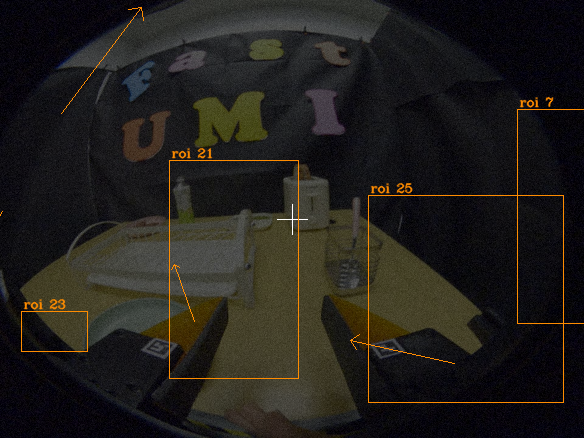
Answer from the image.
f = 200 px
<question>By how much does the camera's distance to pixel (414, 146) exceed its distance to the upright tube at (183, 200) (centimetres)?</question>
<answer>13.0 cm</answer>
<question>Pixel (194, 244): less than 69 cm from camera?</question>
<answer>Yes</answer>
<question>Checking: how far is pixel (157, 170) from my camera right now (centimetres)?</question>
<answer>78.6 cm</answer>
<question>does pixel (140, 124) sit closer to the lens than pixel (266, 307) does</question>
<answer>No</answer>
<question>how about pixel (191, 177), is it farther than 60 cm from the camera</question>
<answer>Yes</answer>
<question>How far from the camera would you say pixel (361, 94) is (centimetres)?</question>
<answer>77.6 cm</answer>
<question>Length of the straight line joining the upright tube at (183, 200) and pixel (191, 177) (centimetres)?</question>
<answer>27.4 cm</answer>
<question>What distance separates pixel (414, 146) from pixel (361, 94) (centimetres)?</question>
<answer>40.8 cm</answer>
